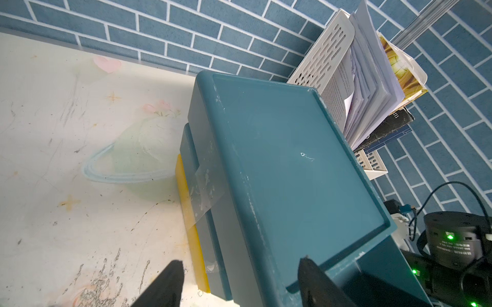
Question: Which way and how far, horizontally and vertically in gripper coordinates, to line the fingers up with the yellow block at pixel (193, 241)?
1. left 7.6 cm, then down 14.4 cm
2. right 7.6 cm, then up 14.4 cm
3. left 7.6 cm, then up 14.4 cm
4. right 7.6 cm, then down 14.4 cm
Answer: 1.

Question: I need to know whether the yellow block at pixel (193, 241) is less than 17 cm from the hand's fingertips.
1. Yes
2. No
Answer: 2.

